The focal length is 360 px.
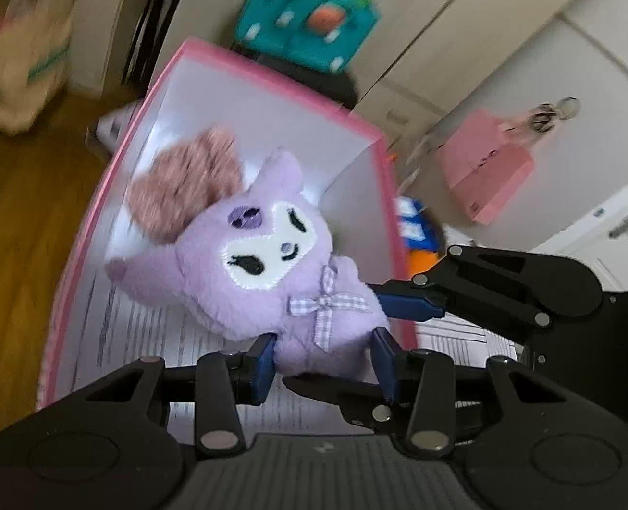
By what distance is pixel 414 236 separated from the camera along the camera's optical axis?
15.04 inches

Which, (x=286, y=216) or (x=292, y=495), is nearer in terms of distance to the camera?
(x=292, y=495)

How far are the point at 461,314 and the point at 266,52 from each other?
792 millimetres

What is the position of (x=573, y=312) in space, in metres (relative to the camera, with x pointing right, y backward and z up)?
(0.114, -0.126, -0.026)

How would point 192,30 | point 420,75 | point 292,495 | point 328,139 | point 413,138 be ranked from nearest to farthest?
point 292,495 < point 328,139 < point 192,30 < point 420,75 < point 413,138

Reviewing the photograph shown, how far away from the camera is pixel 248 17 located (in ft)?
2.131

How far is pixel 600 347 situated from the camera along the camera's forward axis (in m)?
0.112

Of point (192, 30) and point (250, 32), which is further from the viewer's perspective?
point (192, 30)

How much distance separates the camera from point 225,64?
250 mm

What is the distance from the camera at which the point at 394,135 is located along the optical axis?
51.21 inches

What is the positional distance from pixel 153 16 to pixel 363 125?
1.035 meters

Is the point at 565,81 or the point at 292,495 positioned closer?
the point at 292,495

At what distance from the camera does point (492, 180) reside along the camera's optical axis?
3.060ft

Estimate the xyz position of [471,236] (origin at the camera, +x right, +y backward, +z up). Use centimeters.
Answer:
(49.5, -105.6, 6.0)

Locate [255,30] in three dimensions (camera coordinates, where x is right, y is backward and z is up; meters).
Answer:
(-0.134, -0.682, 0.503)

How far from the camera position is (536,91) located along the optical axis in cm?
89.9

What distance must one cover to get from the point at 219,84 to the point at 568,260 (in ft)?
0.905

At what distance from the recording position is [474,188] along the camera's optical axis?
0.983 meters

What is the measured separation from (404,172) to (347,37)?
0.652 meters

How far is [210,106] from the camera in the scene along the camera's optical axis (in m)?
0.283

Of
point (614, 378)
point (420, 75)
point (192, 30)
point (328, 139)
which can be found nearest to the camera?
point (614, 378)

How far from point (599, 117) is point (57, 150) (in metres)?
1.590

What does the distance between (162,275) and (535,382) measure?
127mm
